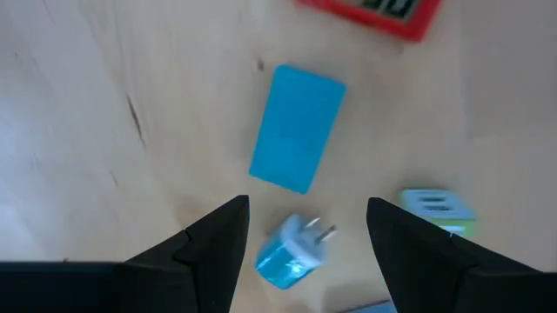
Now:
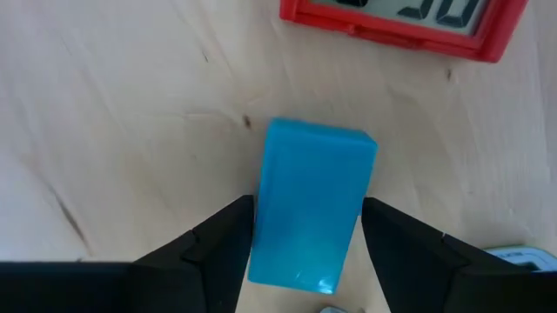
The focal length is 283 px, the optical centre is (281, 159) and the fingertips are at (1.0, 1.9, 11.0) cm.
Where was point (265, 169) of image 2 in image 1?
[271, 95]
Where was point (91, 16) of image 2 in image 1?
out of view
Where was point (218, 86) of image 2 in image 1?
[246, 39]
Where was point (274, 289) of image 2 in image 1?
[264, 186]
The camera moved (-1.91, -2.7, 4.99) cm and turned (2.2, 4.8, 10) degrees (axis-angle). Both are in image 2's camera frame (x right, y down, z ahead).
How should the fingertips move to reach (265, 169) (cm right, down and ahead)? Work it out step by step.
In image 1: (271, 95)
Lens distortion: small
Without the rotation = (271, 95) rotated by (-2.2, -4.8, -10) degrees = (237, 111)
Parallax in y = 111 - 169 = -58 px
Pixels from centre = 111 - 159 = -48 px
Depth = (focal length · move down - pixels from centre · move ahead) / parallax = (283 · (-2.7) - (-48) · 4.99) / (-58) = (-764.1 - (-239.52)) / (-58) = -524.58 / (-58) = 9.0 cm
Right of the camera = (x - centre x) · depth / focal length = (265 - 281) · 9.0 / 283 = -0.5 cm
Down from the camera = (y - centre y) · depth / focal length = (169 - 159) · 9.0 / 283 = 0.3 cm
Offset = (right, down, depth) - fingertips = (-0.5, 0.3, 9.0) - (1.0, 1.9, 11.0) = (-1.5, -1.6, -2.0) cm
Between the fingers? no
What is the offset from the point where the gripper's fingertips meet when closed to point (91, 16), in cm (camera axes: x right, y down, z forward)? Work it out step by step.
In image 1: out of view, so can't triangulate
Estimated depth ≈ 9.0 cm
Right of the camera = (x - centre x) · depth / focal length = (91 - 281) · 9.0 / 283 = -6.0 cm
Down from the camera = (y - centre y) · depth / focal length = (16 - 159) · 9.0 / 283 = -4.5 cm
Offset = (right, down, depth) - fingertips = (-6.0, -4.5, 9.0) - (1.0, 1.9, 11.0) = (-7.0, -6.4, -2.0) cm
Between the fingers? no
